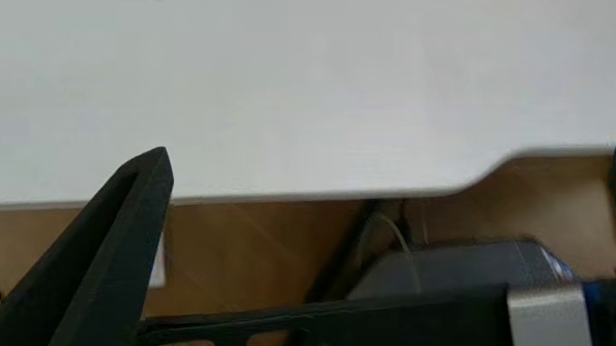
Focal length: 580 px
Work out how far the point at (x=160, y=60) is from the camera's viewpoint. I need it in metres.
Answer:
From the lens, the point at (x=160, y=60) is about 0.344 m away.
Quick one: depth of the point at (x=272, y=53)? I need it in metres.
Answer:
The depth of the point at (x=272, y=53) is 0.354 m.
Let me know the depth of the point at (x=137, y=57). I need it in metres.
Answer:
From where the picture was taken, the point at (x=137, y=57) is about 0.342 m away.
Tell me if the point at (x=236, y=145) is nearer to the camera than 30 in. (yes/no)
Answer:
yes
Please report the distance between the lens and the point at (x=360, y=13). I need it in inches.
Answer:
Looking through the camera, the point at (x=360, y=13) is about 14.6 in away.
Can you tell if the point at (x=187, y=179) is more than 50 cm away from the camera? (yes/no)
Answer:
no
